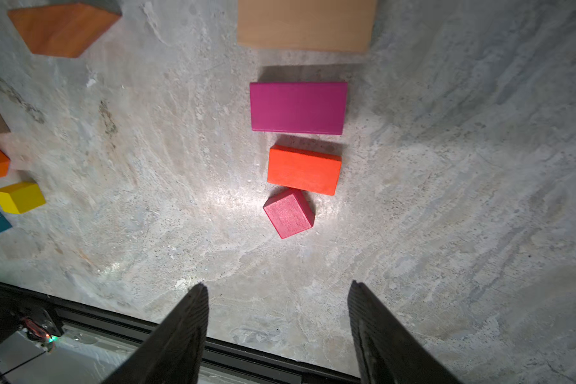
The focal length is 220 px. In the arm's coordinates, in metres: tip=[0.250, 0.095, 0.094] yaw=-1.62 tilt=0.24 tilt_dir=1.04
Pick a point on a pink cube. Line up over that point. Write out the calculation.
Pink cube: at (289, 213)
Spot straight below the gripper: (297, 222)
Offset right in the picture ≈ -0.006 m
Offset up in the picture ≈ 0.007 m
Picture right, in the arm's axes = (cos(yaw), sin(yaw)) = (cos(-1.62), sin(-1.62)) = (-0.049, -0.999)
Picture up, in the arm's axes = (-sin(yaw), cos(yaw)) = (0.999, -0.049)
Move = offset right · picture right + offset up · picture up = -0.006 · (-0.049, -0.999) + 0.007 · (0.999, -0.049) = (0.007, 0.006) m
Target = tip + move = (0.250, 0.095) + (0.007, 0.006) = (0.257, 0.101) m
Length of the move = √(0.007² + 0.006²) = 0.009 m
Lined up to begin with (within 0.02 m)? 0.009 < 0.02, so yes
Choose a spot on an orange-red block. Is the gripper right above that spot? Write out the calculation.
Orange-red block: at (304, 169)
Spot straight below the gripper: (297, 222)
Offset right in the picture ≈ 0.004 m
Offset up in the picture ≈ 0.040 m
Picture right, in the arm's axes = (cos(yaw), sin(yaw)) = (cos(-1.62), sin(-1.62)) = (-0.049, -0.999)
Picture up, in the arm's axes = (-sin(yaw), cos(yaw)) = (0.999, -0.049)
Move = offset right · picture right + offset up · picture up = 0.004 · (-0.049, -0.999) + 0.040 · (0.999, -0.049) = (0.040, -0.006) m
Target = tip + move = (0.250, 0.095) + (0.040, -0.006) = (0.290, 0.089) m
Length of the move = √(0.040² + (-0.006)²) = 0.040 m
Lined up (within 0.02 m)? 0.040 ≥ 0.02, so no
